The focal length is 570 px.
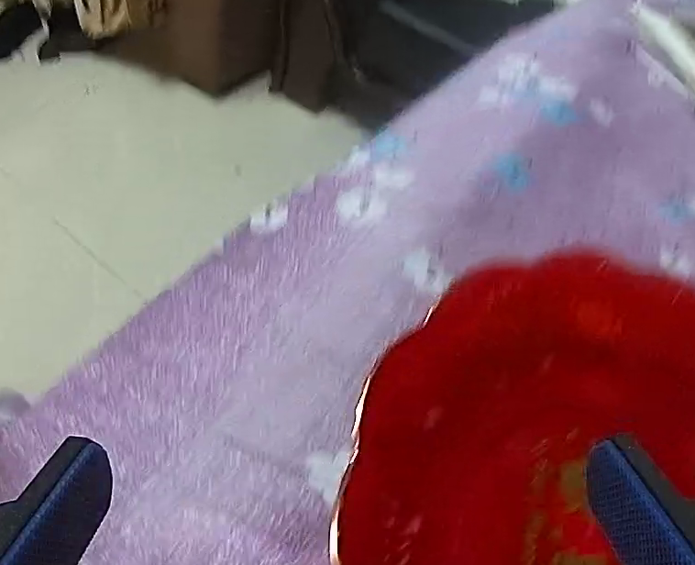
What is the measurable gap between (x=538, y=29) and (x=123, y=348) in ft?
1.261

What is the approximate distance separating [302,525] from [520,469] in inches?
3.02

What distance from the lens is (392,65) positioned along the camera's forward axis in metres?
1.222

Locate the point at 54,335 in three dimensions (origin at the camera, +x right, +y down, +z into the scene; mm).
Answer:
(-566, 103, 989)

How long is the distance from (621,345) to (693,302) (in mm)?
38

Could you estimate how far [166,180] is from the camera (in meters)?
1.262

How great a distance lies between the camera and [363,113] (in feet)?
4.503

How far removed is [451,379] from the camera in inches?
7.04

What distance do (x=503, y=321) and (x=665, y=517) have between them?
118 mm

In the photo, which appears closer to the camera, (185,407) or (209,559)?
(209,559)

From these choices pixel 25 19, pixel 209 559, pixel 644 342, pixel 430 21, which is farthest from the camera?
pixel 25 19

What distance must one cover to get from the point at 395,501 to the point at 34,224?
1231 mm

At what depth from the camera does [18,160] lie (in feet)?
4.056

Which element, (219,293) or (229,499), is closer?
(229,499)

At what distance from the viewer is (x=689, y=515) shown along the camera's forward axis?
7.4cm

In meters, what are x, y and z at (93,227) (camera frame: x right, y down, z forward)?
(-0.558, -0.121, 1.157)

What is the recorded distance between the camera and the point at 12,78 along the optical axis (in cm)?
142.0

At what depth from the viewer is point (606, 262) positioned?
0.202 m

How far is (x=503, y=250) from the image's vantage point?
24.8cm

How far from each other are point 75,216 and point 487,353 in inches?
46.90

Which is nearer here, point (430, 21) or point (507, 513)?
point (507, 513)

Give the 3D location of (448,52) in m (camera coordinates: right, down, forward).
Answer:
(0.213, -0.483, 1.110)

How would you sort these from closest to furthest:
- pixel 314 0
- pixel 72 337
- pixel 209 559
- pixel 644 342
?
pixel 209 559 < pixel 644 342 < pixel 72 337 < pixel 314 0
